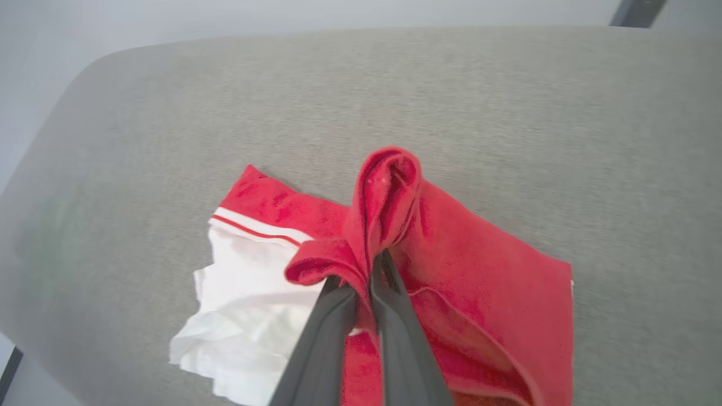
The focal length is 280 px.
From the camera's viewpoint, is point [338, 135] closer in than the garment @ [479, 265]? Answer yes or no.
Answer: no
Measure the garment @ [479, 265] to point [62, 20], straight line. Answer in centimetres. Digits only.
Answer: 117.6
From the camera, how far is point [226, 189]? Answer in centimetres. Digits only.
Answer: 27.7
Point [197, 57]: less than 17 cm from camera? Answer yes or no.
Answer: no
